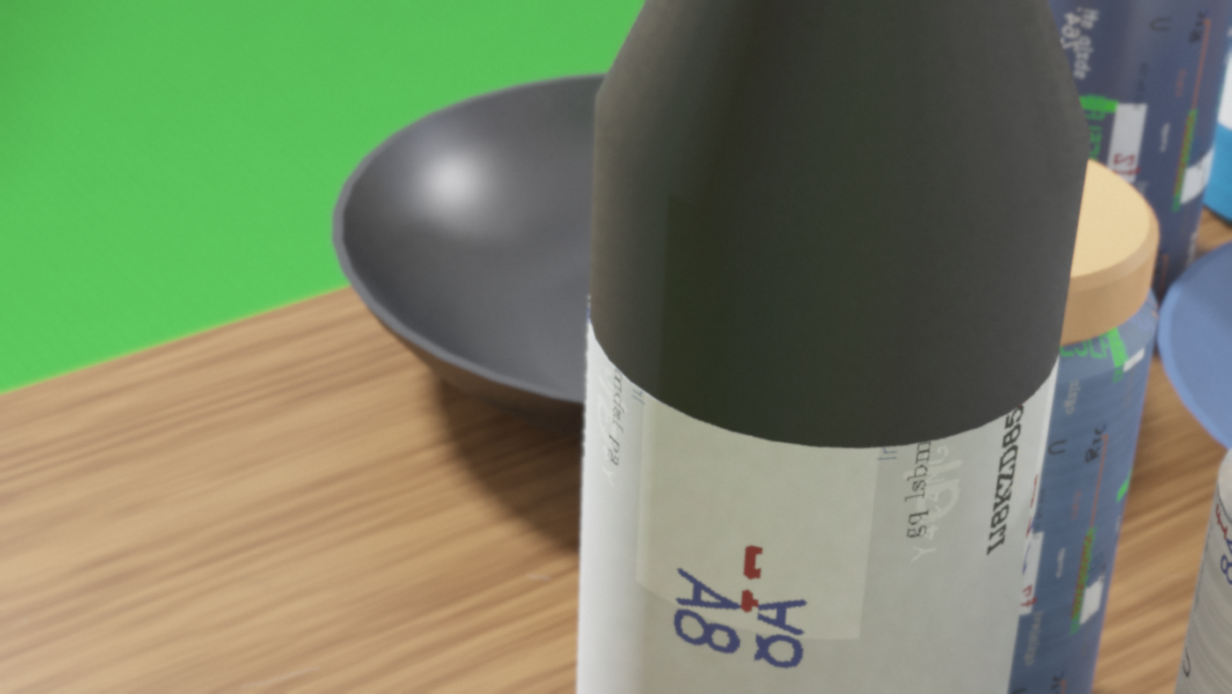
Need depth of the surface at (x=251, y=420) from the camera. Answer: approximately 620 millimetres
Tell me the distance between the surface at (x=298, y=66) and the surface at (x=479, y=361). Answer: approximately 2055 millimetres
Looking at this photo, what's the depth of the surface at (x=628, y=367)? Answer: approximately 366 millimetres
